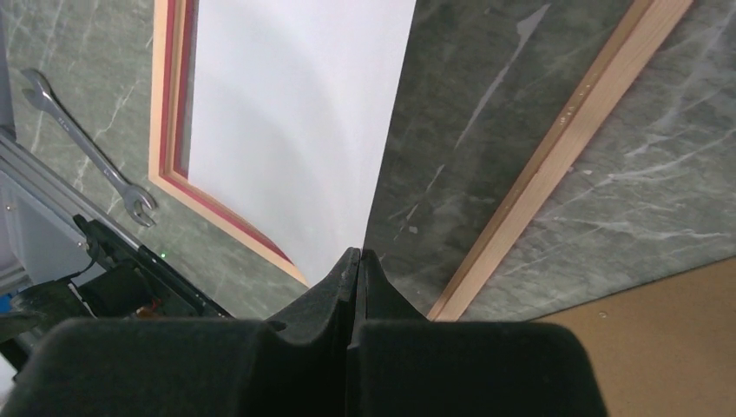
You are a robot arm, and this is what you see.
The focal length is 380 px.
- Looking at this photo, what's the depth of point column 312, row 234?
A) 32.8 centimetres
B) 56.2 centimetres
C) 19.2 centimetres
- A
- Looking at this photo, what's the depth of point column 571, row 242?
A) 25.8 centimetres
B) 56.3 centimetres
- A
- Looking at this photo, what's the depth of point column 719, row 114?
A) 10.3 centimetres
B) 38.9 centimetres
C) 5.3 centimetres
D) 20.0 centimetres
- D
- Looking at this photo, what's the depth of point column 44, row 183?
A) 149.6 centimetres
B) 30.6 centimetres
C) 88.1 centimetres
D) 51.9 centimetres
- D
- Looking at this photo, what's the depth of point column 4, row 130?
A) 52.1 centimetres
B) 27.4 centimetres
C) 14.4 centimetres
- A
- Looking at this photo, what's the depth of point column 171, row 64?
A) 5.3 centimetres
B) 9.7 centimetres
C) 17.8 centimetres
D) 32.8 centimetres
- D
